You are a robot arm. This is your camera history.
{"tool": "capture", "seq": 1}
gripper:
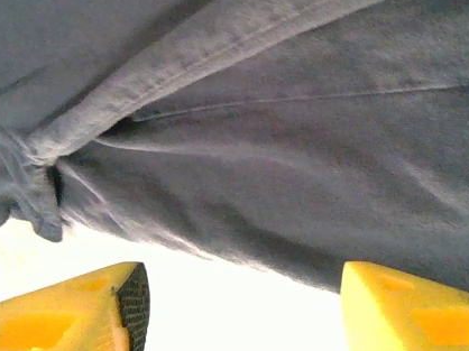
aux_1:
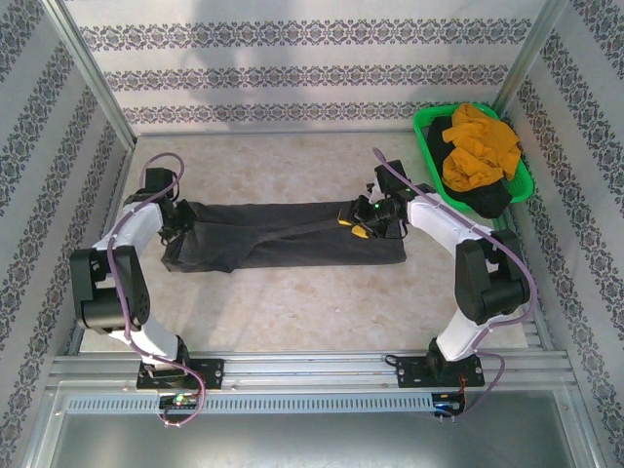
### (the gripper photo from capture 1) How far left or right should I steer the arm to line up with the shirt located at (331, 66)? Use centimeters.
right 3.4

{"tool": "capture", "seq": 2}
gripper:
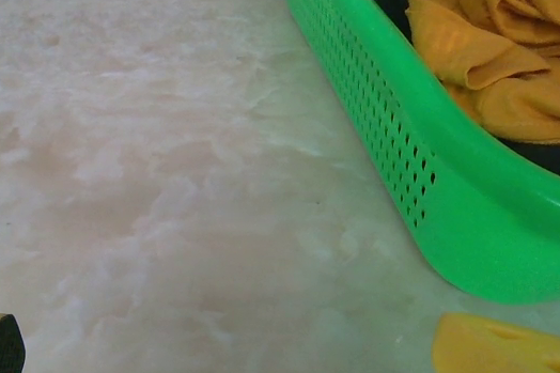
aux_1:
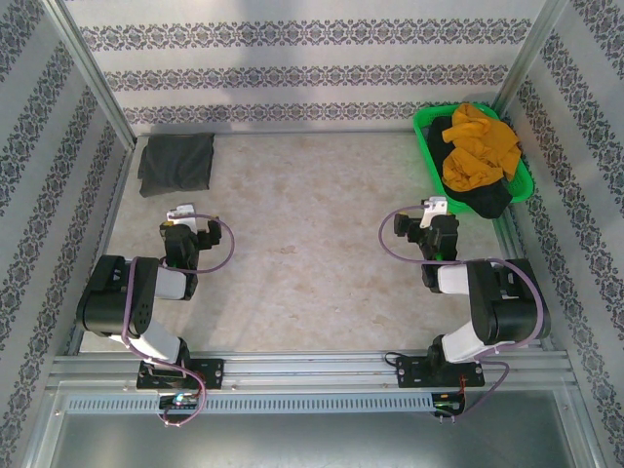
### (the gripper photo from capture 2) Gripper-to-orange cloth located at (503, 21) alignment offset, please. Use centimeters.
right 12.8, then up 5.3

